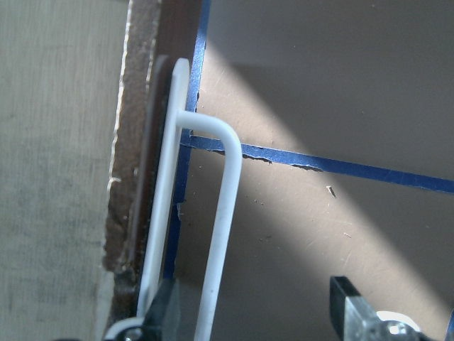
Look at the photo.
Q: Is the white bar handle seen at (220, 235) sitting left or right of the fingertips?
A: Left
